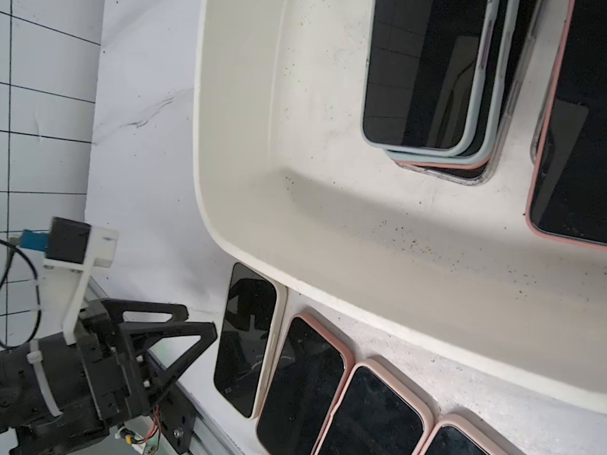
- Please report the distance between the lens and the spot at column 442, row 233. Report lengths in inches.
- 10 inches.
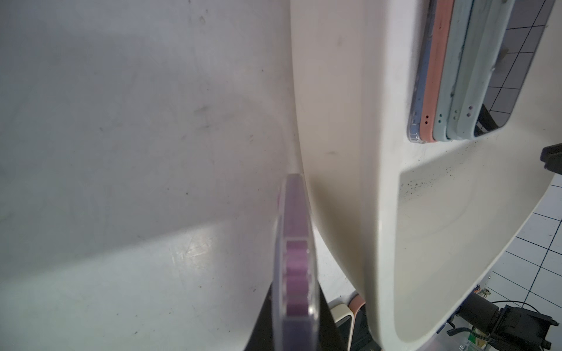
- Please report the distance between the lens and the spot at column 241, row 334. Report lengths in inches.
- 6 inches.
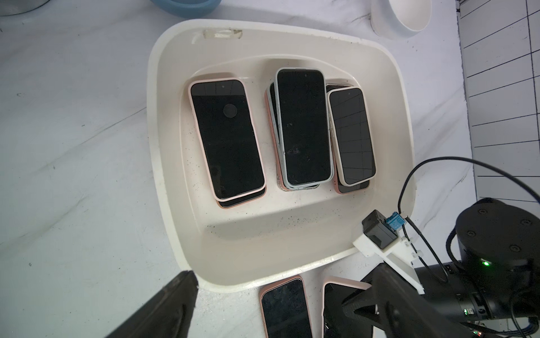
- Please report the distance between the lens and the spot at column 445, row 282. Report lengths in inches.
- 8 inches.
